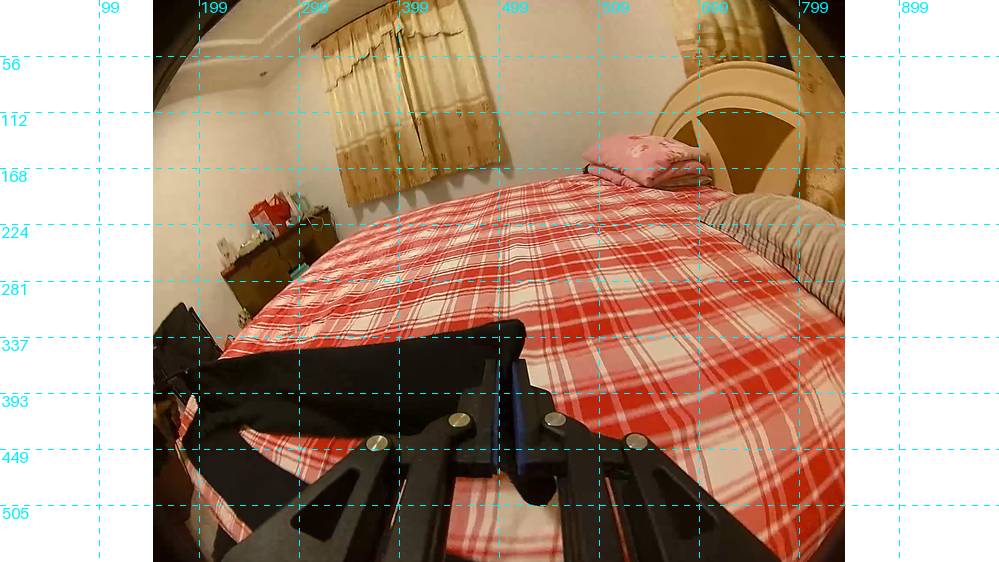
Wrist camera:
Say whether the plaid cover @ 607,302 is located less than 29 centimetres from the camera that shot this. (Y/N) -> N
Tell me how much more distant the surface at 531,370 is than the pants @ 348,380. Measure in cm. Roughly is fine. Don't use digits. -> Ten centimetres
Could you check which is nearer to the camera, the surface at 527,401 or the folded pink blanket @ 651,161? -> The surface at 527,401
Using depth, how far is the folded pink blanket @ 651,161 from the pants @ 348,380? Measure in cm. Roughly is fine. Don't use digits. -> One hundred nine centimetres
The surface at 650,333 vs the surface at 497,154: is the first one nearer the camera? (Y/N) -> Y
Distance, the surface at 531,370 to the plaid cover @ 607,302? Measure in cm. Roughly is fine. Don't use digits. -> Seventeen centimetres
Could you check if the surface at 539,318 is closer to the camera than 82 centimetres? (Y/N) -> Y
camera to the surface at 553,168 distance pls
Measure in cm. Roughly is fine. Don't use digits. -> One hundred ninety-nine centimetres
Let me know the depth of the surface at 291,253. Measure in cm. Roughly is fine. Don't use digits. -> One hundred seventy-three centimetres
